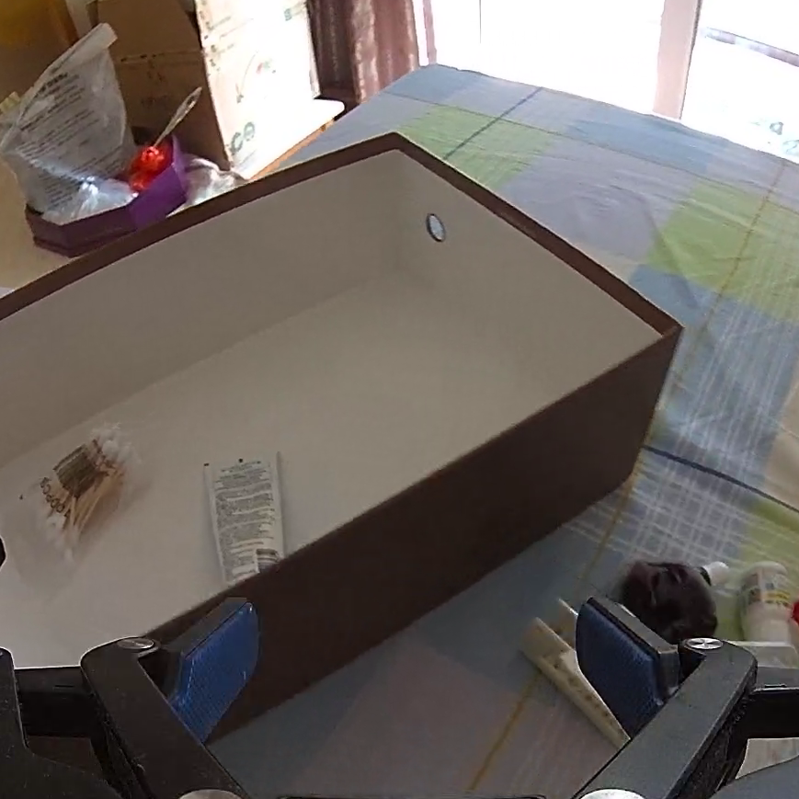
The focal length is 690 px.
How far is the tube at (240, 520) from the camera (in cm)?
38.3
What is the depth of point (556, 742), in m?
0.301
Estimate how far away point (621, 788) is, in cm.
6.1
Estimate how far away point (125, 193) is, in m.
1.050
